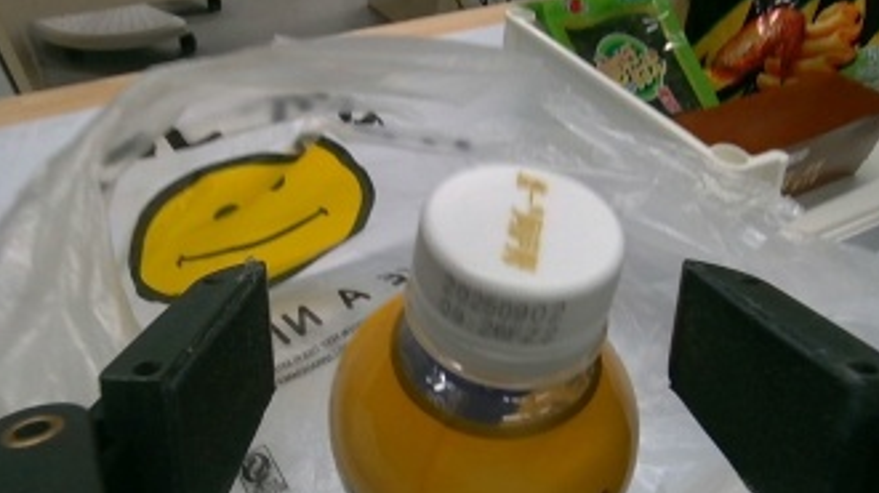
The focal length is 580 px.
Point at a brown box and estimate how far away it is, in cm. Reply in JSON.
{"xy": [821, 118], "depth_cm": 33.7}
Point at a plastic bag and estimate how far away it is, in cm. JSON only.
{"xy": [6, 339], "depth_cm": 26.7}
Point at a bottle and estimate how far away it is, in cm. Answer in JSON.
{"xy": [486, 406], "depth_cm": 8.9}
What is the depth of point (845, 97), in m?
0.357
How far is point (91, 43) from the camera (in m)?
1.660
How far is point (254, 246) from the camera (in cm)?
27.1
